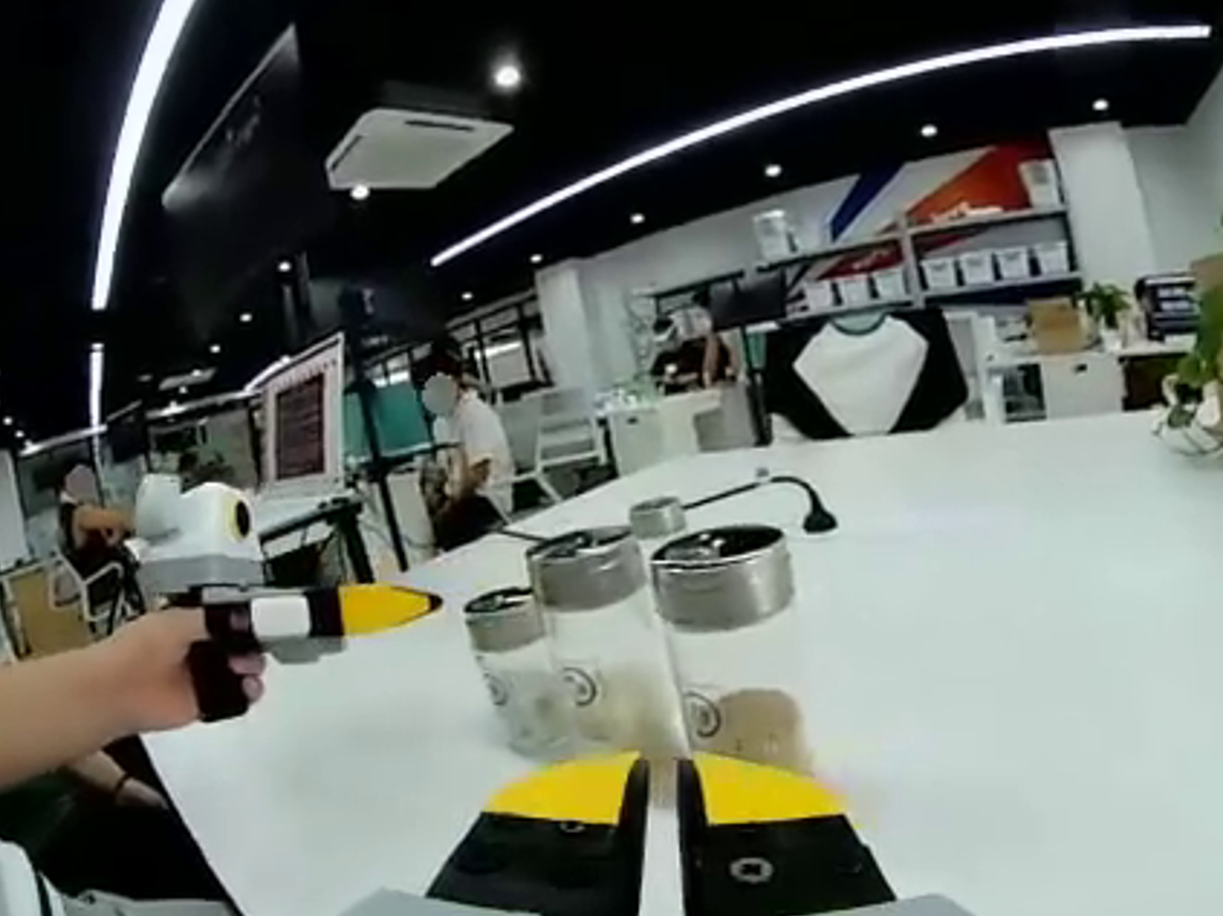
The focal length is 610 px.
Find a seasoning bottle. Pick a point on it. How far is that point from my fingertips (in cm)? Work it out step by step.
Where the fingertips would meet: at (710, 732), depth ~ 12.8 cm
Seasoning bottle: at (721, 582), depth ~ 21.6 cm
Ahead = object depth - fingertip depth = 21.6 - 12.8 = 8.8 cm
Right of the fingertips ~ 1.1 cm
Down from the fingertips ~ -2.0 cm
Distance = sqrt(ahead**2 + right**2 + down**2) = sqrt(8.8**2 + 1.1**2 + (-2.0)**2) = 9.1 cm
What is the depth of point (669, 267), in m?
5.318
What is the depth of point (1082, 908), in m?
0.130
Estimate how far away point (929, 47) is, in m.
2.991
